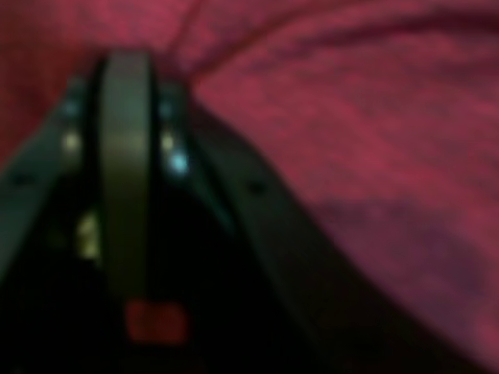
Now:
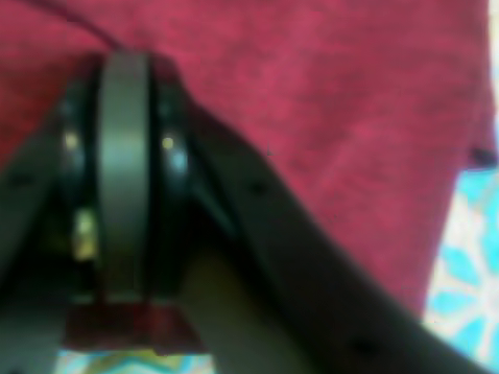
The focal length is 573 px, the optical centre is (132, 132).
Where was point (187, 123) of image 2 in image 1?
on the gripper
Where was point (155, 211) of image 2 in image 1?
on the gripper
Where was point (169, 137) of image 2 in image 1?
on the gripper
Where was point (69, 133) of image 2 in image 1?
on the gripper
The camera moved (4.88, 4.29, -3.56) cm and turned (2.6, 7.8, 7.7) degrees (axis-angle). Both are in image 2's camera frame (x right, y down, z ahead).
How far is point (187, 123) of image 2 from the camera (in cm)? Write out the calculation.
Match in image 1: it moves with the camera, so can't triangulate
Estimated depth ≈ 9.8 cm
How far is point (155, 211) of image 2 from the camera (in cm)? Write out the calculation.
Match in image 1: it moves with the camera, so can't triangulate
Estimated depth ≈ 9.6 cm
